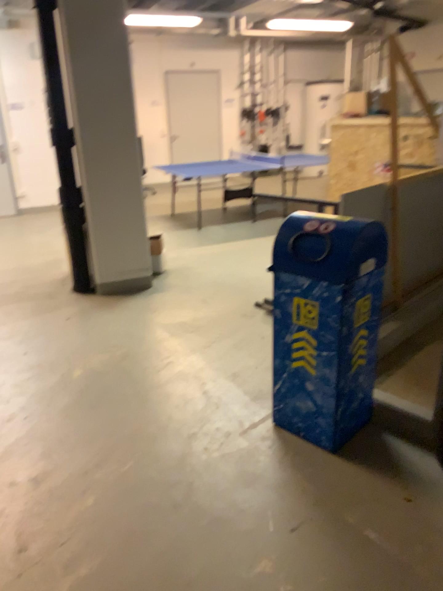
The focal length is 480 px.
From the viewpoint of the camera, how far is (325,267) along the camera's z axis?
202 cm

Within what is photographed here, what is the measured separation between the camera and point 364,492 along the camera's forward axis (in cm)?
206

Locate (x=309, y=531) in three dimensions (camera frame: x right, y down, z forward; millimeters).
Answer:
(345, 941, 1878)

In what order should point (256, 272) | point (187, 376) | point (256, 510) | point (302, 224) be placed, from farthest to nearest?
point (256, 272)
point (187, 376)
point (302, 224)
point (256, 510)

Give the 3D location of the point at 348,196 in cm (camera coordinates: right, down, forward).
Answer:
(94, -68, 356)

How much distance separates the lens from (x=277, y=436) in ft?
7.99

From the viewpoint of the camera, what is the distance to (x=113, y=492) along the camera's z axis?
212 cm

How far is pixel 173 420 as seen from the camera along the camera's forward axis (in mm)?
2594

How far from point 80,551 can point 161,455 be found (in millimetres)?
596

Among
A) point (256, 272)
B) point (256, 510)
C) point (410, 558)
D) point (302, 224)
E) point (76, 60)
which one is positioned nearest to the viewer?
point (410, 558)

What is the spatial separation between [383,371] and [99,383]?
5.80ft

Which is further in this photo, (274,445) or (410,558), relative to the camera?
(274,445)

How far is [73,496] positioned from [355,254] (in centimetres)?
160

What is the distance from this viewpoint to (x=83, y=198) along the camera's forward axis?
160 inches

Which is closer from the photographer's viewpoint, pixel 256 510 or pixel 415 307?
pixel 256 510

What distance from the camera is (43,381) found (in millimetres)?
3047

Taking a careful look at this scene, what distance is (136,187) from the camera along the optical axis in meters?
4.23

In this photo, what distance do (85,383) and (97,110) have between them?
222cm

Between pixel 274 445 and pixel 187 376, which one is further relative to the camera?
pixel 187 376

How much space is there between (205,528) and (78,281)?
2.96 meters

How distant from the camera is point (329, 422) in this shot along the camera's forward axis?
7.33 ft

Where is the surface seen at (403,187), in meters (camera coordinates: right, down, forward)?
(1.46, -0.81, 3.86)

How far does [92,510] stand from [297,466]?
0.92m
